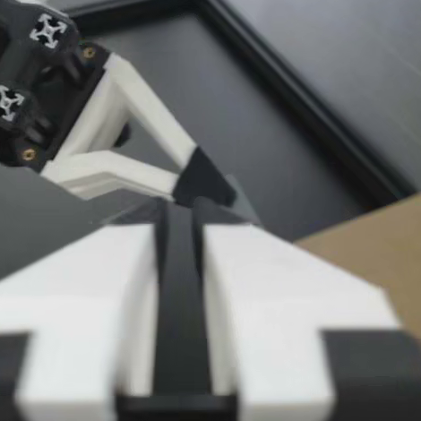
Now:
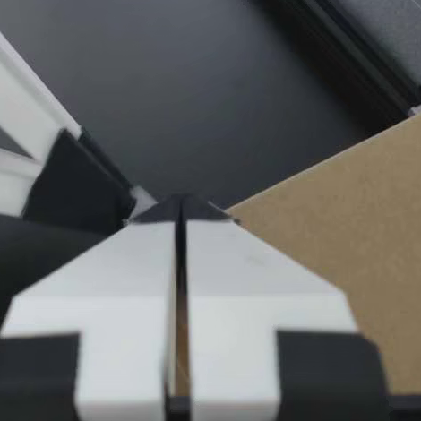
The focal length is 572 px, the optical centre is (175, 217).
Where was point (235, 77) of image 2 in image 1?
[294, 190]
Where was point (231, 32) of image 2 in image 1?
[291, 161]
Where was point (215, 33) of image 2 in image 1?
[280, 161]
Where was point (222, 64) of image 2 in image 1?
[285, 181]
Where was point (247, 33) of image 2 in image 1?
[303, 162]
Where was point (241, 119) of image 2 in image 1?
[299, 218]
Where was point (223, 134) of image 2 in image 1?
[286, 228]
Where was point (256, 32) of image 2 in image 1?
[309, 161]
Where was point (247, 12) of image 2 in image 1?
[303, 148]
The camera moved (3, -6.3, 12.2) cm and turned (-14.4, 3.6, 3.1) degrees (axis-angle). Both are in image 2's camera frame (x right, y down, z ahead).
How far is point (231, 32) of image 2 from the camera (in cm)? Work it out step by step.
Match in image 1: (291, 161)
Lens distortion: small
With the camera's turn undone = (291, 161) rotated by (14.4, -3.6, -3.1) degrees = (252, 5)
Parallax in y = 5 − 32 = -27 px
Pixels from centre = 5 − 217 = -212 px
Depth = (focal length × move down − pixels from centre × move ahead) / parallax = (572 × (-6.3) − (-212) × 12.2) / (-27) = (-3603.6 − (-2586.4)) / (-27) = -1017.2 / (-27) = 37.7 cm
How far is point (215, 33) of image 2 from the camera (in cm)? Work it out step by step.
Match in image 1: (280, 161)
Lens distortion: small
With the camera's turn undone = (280, 161) rotated by (14.4, -3.6, -3.1) degrees = (241, 5)
Parallax in y = 5 − 33 = -28 px
Pixels from centre = 5 − 217 = -212 px
Depth = (focal length × move down − pixels from centre × move ahead) / parallax = (572 × (-6.3) − (-212) × 12.2) / (-28) = (-3603.6 − (-2586.4)) / (-28) = -1017.2 / (-28) = 36.3 cm
